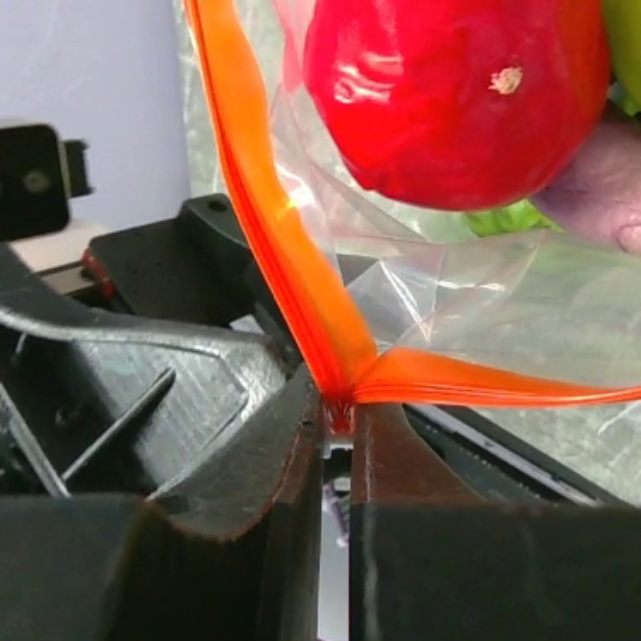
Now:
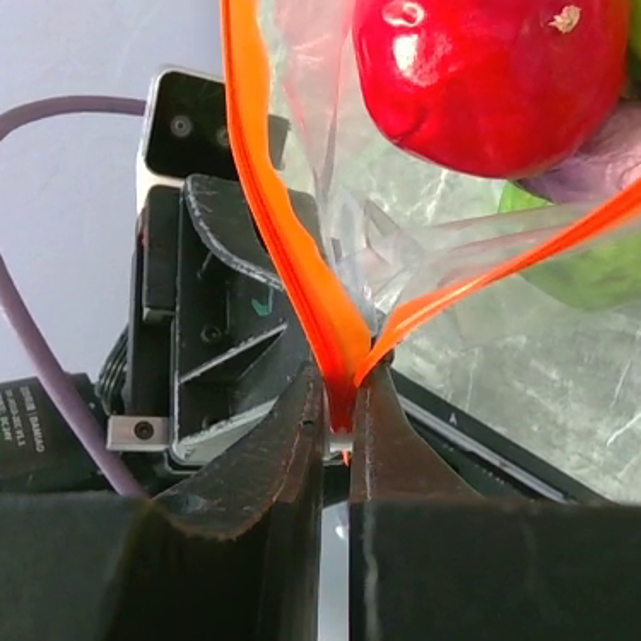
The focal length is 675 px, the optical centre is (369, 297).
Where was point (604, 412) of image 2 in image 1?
[594, 402]
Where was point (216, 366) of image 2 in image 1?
moved
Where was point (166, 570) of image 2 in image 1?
on the gripper
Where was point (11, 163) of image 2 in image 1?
out of view
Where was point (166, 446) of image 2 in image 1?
hidden
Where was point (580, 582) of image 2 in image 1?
on the gripper
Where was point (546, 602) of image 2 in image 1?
on the gripper
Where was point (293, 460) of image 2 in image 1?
on the gripper
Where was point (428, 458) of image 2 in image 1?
on the gripper
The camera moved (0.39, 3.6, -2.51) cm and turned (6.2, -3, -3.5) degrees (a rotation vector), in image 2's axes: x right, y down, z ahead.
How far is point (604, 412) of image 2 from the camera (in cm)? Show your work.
Same point in image 1: (594, 402)
Lens distortion: small
Corrected for the turn = (594, 402) rotated by (-6.2, 3, 3.5) degrees = (631, 497)
Disparity in y = 497 - 412 = 85 px
Pixels from centre = 497 - 297 = 200 px
Depth = (focal length × move down - pixels from centre × move ahead) / disparity = (675 × 3.6 - 200 × (-2.51)) / 85 = (2430 - (-502)) / 85 = 2932 / 85 = 34.5 cm
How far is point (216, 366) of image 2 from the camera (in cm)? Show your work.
Same point in image 1: it moved, so can't triangulate
Depth ≈ 19.8 cm
